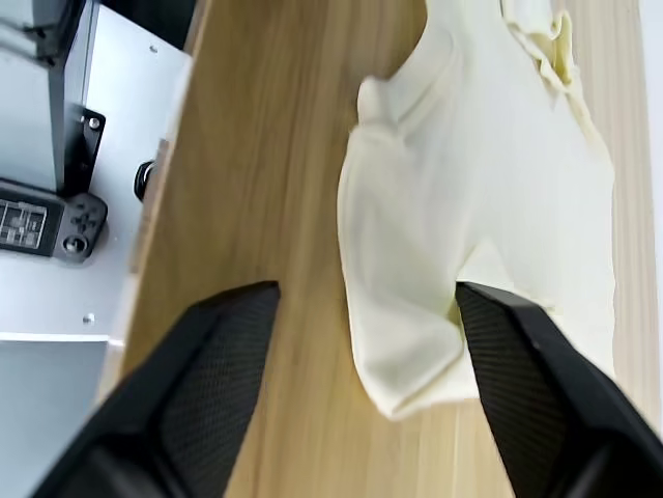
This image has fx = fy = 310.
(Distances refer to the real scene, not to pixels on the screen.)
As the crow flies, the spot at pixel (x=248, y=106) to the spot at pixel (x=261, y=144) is 1.5 cm.
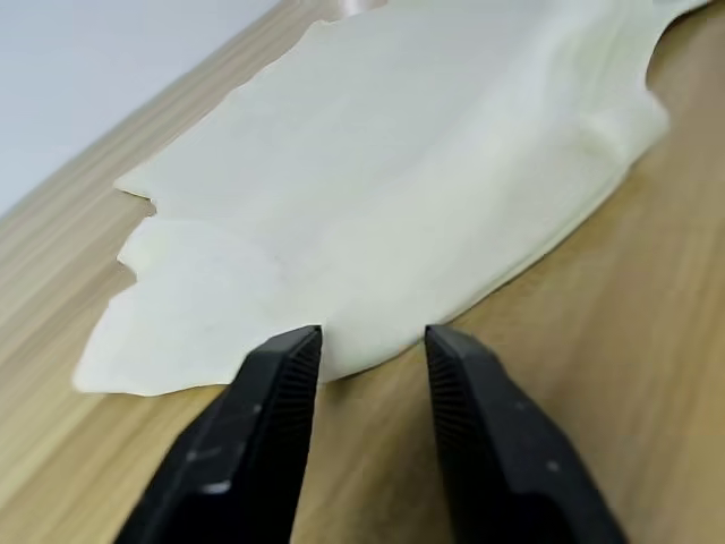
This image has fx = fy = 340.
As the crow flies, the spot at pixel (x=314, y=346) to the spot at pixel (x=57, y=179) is 50.4 cm.
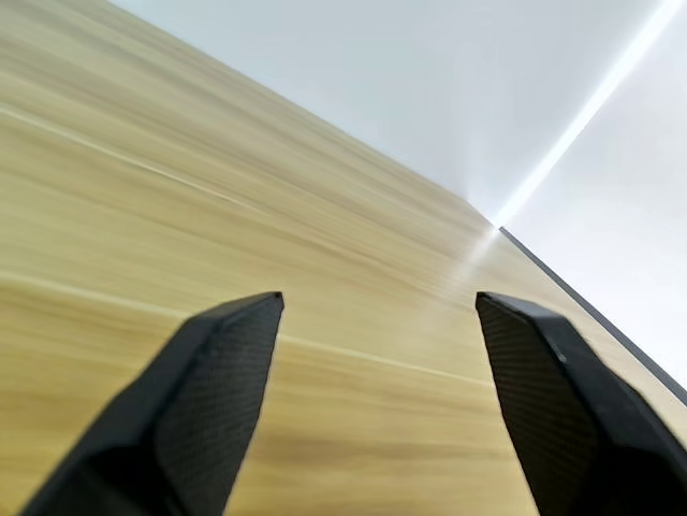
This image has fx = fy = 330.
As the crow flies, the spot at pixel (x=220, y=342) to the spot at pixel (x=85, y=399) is 8.3 cm.
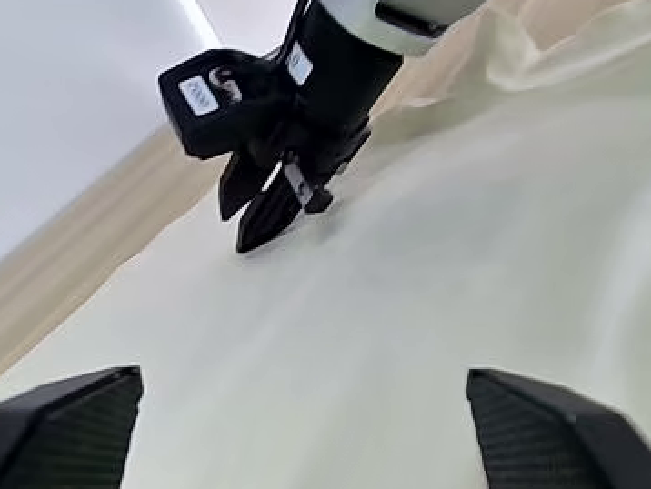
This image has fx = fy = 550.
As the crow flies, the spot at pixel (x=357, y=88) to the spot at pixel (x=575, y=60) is 14.7 cm.
